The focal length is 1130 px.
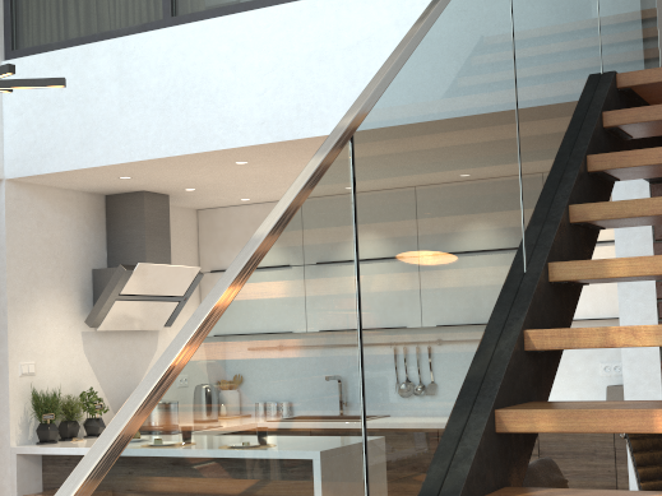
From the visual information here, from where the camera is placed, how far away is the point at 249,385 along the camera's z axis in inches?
65.0

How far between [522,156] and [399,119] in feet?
2.76

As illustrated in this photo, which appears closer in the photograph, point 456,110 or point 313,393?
point 313,393

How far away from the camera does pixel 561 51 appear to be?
3482 millimetres

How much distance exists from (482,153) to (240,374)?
4.14 feet

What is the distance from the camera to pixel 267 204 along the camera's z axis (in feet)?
26.6

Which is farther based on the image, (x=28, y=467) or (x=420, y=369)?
(x=28, y=467)

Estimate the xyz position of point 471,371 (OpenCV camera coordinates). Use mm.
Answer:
(310, 275, 2530)

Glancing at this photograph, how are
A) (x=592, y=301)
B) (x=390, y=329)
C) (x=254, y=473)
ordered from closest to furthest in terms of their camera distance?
(x=254, y=473) → (x=390, y=329) → (x=592, y=301)

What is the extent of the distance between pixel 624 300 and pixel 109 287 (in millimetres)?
3311

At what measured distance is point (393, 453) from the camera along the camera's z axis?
6.92ft

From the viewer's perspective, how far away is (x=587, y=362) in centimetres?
738

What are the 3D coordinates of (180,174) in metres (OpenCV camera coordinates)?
(-0.89, -0.44, 6.63)

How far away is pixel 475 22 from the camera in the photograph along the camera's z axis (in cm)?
274

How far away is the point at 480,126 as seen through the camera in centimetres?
272

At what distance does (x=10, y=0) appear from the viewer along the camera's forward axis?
21.7 feet

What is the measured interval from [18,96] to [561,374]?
152 inches

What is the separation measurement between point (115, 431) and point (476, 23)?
66.9 inches

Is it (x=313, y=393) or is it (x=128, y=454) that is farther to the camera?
(x=313, y=393)

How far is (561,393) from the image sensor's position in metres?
7.44

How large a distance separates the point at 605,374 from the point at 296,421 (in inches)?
231

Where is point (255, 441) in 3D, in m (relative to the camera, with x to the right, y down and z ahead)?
(-0.11, 0.29, 1.66)

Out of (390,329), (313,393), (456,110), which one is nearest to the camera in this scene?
(313,393)
